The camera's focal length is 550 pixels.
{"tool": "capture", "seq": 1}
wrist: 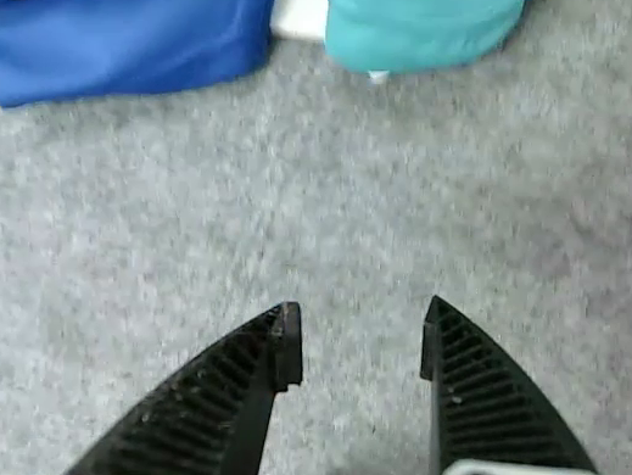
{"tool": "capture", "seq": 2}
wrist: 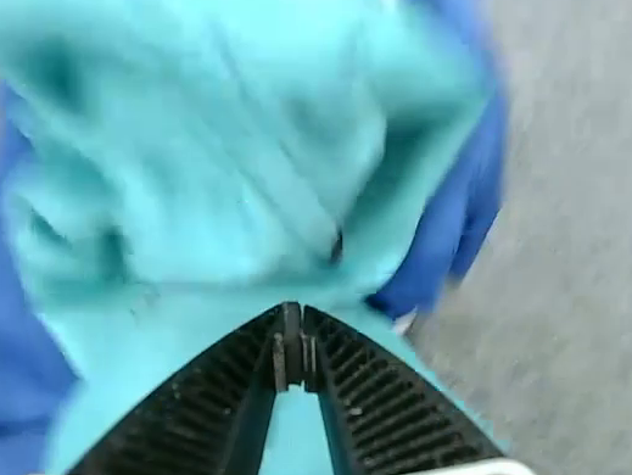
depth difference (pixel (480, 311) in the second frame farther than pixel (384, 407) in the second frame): 14.4 centimeters
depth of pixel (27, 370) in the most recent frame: 22.6 centimeters
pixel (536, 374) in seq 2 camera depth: 24.0 centimeters
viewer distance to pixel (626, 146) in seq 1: 22.1 centimeters
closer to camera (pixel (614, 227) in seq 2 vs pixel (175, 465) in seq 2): Pixel (175, 465) in seq 2
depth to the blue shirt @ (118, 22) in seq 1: 20.3 centimeters
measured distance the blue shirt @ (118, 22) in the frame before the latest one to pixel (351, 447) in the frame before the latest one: 19.5 centimeters
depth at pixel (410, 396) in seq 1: 23.9 centimeters
